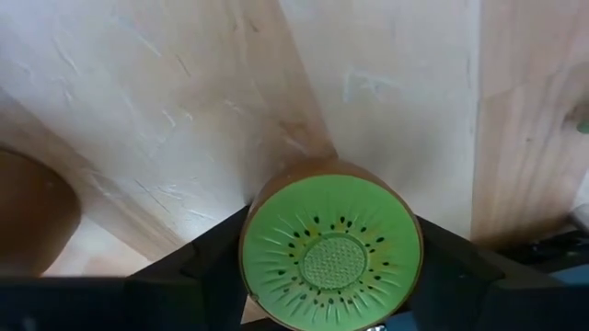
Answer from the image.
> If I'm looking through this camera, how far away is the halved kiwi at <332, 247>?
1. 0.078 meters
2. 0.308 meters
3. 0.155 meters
1
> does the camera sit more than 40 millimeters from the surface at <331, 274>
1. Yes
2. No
1
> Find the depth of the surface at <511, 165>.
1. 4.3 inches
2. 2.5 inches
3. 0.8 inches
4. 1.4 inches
1
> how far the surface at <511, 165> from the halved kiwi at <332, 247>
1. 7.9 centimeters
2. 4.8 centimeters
1
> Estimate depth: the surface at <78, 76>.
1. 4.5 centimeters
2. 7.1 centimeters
2
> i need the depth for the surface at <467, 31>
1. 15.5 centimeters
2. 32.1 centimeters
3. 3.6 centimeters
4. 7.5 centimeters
4
